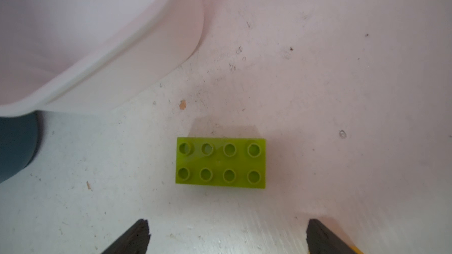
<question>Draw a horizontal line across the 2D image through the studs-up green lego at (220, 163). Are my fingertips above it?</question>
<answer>no</answer>
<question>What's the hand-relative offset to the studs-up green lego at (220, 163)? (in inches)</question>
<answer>left 0.1 inches, up 0.7 inches and forward 1.3 inches</answer>
